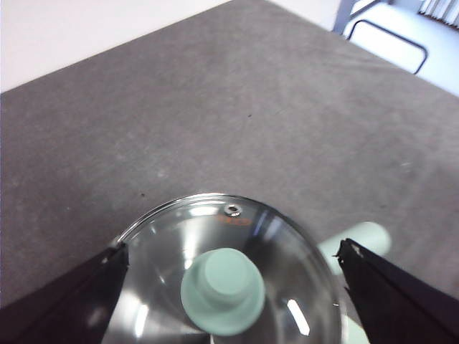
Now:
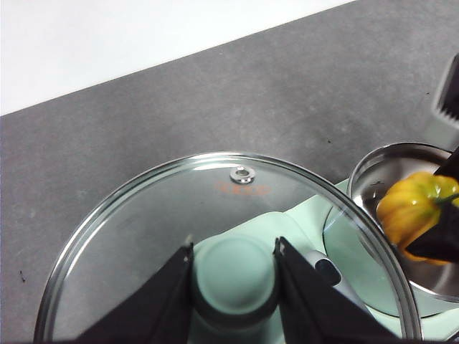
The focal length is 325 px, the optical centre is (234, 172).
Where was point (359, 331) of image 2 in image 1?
on the gripper
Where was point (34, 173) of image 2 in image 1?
out of view
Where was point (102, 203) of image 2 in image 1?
moved
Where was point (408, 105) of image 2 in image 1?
[230, 132]
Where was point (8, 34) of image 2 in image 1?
out of view
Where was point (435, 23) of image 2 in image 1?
[251, 40]
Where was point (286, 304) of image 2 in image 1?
on the gripper
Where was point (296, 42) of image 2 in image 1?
[98, 80]
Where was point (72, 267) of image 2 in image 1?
moved
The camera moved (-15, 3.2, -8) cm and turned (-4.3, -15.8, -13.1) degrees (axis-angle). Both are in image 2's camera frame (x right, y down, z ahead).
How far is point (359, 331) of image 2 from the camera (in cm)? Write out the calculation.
Match in image 1: it moves with the camera, so can't triangulate
Depth: about 6.8 cm
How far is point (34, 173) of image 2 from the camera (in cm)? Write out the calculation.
Match in image 1: out of view, so can't triangulate
Depth: about 46.4 cm
